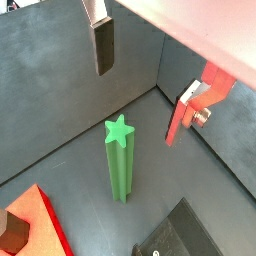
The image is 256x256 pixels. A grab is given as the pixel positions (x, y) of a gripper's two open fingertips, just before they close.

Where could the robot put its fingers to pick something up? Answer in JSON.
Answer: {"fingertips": [[98, 150], [142, 147]]}

